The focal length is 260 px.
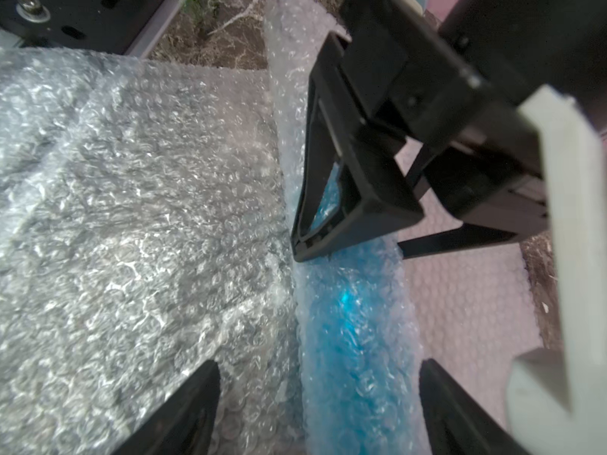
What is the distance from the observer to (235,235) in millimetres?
158

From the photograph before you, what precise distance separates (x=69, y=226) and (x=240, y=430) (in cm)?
12.5

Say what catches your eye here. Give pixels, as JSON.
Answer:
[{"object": "bright blue wine bottle", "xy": [354, 334]}]

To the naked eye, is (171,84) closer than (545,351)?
No

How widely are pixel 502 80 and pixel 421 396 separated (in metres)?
0.097

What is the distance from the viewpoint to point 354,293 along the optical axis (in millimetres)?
122

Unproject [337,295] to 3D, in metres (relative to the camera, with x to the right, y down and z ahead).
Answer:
(0.017, 0.031, 0.123)

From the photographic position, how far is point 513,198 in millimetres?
72

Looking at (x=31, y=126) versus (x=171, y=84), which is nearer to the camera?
(x=31, y=126)

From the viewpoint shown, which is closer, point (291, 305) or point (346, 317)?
point (346, 317)

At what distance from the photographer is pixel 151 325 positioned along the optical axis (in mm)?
130

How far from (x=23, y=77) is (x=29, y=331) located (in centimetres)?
12.1

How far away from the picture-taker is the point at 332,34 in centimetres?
8.8

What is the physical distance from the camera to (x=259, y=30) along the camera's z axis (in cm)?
22.1

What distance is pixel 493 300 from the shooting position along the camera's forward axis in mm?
228

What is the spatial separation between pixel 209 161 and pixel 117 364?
110mm

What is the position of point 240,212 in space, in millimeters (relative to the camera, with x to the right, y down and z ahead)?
(-39, -8, 164)

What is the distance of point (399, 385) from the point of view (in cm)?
11.4
